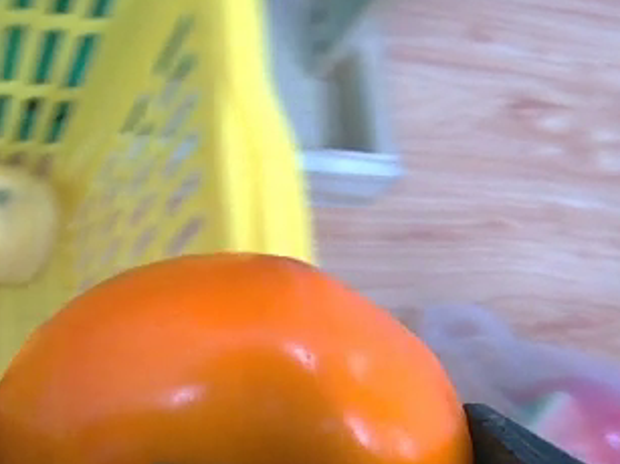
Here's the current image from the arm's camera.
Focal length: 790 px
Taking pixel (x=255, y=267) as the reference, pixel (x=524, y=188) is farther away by 50 centimetres.
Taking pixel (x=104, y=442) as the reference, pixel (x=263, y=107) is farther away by 15 centimetres.
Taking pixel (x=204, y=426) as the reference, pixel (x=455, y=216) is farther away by 48 centimetres.
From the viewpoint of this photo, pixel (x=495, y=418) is 13 centimetres away.
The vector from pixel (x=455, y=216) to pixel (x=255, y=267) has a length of 48 centimetres.
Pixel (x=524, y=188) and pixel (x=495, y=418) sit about 51 centimetres from each other.
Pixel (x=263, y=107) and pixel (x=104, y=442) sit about 17 centimetres from each other.
